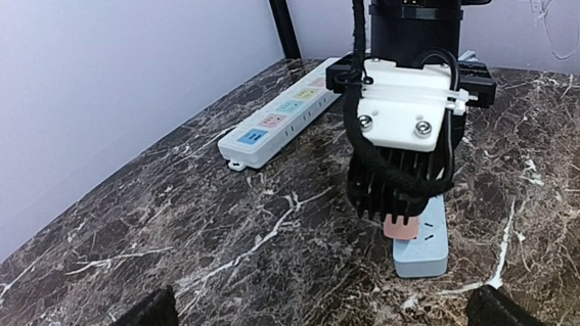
Prompt: A point further along the ray from the white power strip at (284, 113) past the light-blue power strip at (421, 253) lies on which side of the light-blue power strip at (421, 253), left or right?
Response: Right

Prompt: Would shifting the white power strip at (284, 113) a little to the right in the picture bring it closer to the light-blue power strip at (421, 253) there?
Response: Yes

Prompt: If the photo were rotated 90 degrees clockwise, which would be further left: the white power strip at (284, 113) or the light-blue power strip at (421, 253)?
Response: The light-blue power strip

Prompt: If fog creeps into the image from the top edge, which of the light-blue power strip at (421, 253) or the white power strip at (284, 113) is swallowed first?
Response: The white power strip

